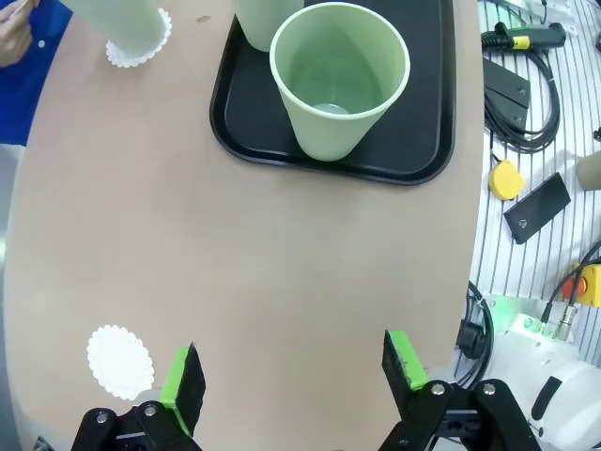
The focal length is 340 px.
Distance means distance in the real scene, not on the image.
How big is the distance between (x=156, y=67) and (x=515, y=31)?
0.602 m

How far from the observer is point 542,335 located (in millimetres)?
404

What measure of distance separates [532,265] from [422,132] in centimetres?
34.3

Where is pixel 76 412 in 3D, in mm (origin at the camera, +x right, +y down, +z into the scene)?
(-307, 249, 342)

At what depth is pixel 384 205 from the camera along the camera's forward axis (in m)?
0.349

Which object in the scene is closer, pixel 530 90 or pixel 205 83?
pixel 205 83

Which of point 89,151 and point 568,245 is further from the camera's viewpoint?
point 568,245

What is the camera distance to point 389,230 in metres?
0.348

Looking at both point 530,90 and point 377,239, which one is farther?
point 530,90

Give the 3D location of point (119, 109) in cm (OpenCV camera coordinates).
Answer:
(-22.1, -14.7, 35.4)

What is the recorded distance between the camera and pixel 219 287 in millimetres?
348

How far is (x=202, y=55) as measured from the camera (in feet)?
1.165

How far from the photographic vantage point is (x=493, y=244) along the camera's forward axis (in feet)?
1.599

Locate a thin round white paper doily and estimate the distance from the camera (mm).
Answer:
[118, 57], 356 mm

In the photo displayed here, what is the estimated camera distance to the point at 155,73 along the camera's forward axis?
0.355 metres

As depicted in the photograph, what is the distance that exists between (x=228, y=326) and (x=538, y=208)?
20.25 inches

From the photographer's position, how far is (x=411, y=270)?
0.346 metres

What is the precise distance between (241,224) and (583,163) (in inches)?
24.21
